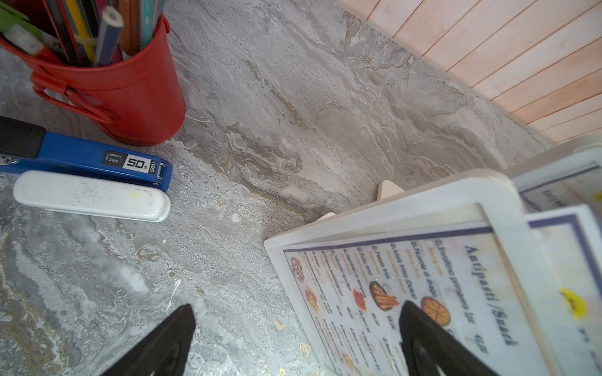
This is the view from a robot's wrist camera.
**Question:** Which direction, left or right, would the red pencil cup at (128, 94) need to go to end up on the other side of the old menu at (442, 269) as seen by the camera?
**Answer:** right

**Question:** If this image were shown on a transparent display and viewed from its back, is the red pencil cup at (128, 94) to the left or right of the old menu at (442, 269)?
**Answer:** right

**Question:** If this photo were flipped upside down, would the old menu at (442, 269) appear below the red pencil cup at (128, 94)?
**Answer:** no

